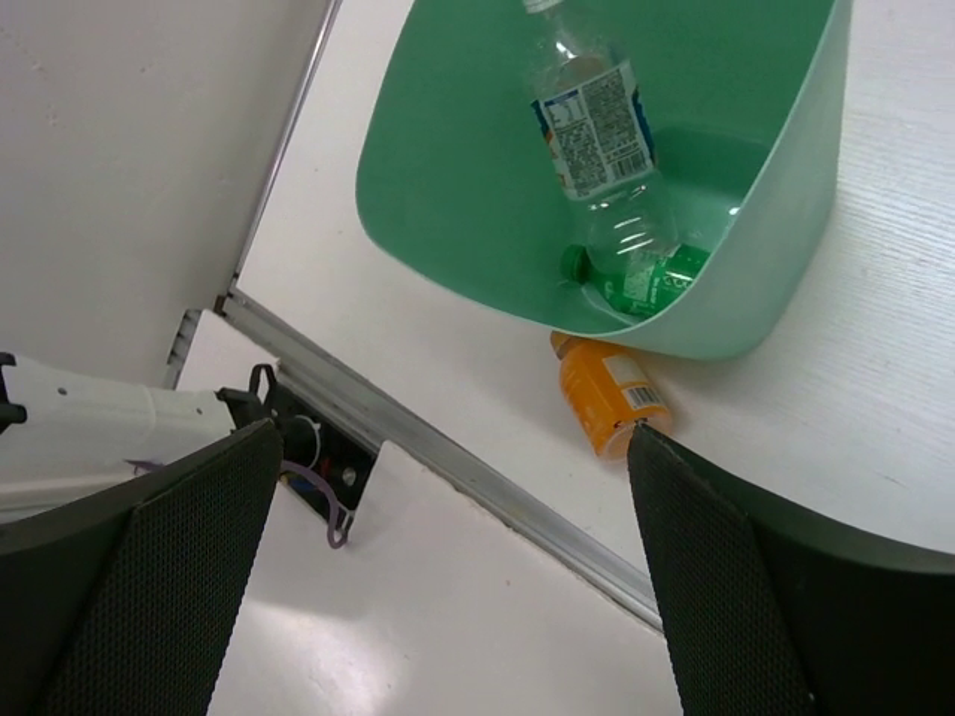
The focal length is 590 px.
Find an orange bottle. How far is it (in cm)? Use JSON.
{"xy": [605, 394], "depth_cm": 43.7}
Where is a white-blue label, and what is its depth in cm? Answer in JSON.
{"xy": [594, 127], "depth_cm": 35.8}
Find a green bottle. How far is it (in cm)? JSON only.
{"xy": [645, 276], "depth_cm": 42.0}
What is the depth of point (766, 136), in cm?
43.5
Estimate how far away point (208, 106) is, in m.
0.76
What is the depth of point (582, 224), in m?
0.41
